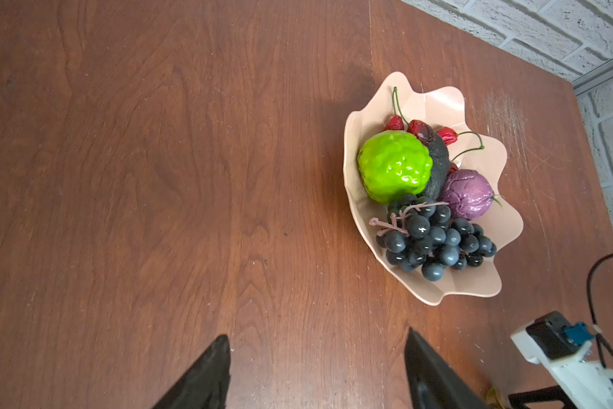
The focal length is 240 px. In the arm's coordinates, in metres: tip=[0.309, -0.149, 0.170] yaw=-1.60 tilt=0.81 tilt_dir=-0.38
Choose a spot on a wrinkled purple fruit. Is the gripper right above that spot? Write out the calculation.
Wrinkled purple fruit: at (466, 191)
Where the gripper would land: (261, 307)
Offset right in the picture ~ 0.226 m
Offset up in the picture ~ 0.117 m
Picture right, in the arm's axes = (cos(yaw), sin(yaw)) = (cos(-1.60), sin(-1.60)) = (-0.029, -1.000)
Picture up, in the arm's axes = (-sin(yaw), cos(yaw)) = (1.000, -0.029)
Move = offset right * picture right + offset up * picture up = 0.226 * (-0.029, -1.000) + 0.117 * (1.000, -0.029) = (0.110, -0.229) m
Target = tip + move = (0.309, -0.149) + (0.110, -0.229) = (0.419, -0.378) m
Distance to move = sqrt(0.110**2 + (-0.229)**2) = 0.254 m
Lined up (within 0.02 m)? 0.254 >= 0.02, so no
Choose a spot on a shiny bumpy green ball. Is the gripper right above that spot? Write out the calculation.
Shiny bumpy green ball: at (395, 161)
Where the gripper would land: (261, 307)
Offset right in the picture ~ 0.122 m
Offset up in the picture ~ 0.135 m
Picture right, in the arm's axes = (cos(yaw), sin(yaw)) = (cos(-1.60), sin(-1.60)) = (-0.029, -1.000)
Picture up, in the arm's axes = (-sin(yaw), cos(yaw)) = (1.000, -0.029)
Move = offset right * picture right + offset up * picture up = 0.122 * (-0.029, -1.000) + 0.135 * (1.000, -0.029) = (0.131, -0.126) m
Target = tip + move = (0.309, -0.149) + (0.131, -0.126) = (0.440, -0.275) m
Distance to move = sqrt(0.131**2 + (-0.126)**2) = 0.182 m
Lined up (within 0.02 m)? 0.182 >= 0.02, so no
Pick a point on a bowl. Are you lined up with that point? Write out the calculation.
Bowl: at (438, 107)
Where the gripper would land: (261, 307)
Offset right in the picture ~ 0.226 m
Offset up in the picture ~ 0.242 m
Picture right, in the arm's axes = (cos(yaw), sin(yaw)) = (cos(-1.60), sin(-1.60)) = (-0.029, -1.000)
Picture up, in the arm's axes = (-sin(yaw), cos(yaw)) = (1.000, -0.029)
Move = offset right * picture right + offset up * picture up = 0.226 * (-0.029, -1.000) + 0.242 * (1.000, -0.029) = (0.235, -0.233) m
Target = tip + move = (0.309, -0.149) + (0.235, -0.233) = (0.544, -0.382) m
Distance to move = sqrt(0.235**2 + (-0.233)**2) = 0.331 m
Lined up (within 0.02 m)? 0.331 >= 0.02, so no
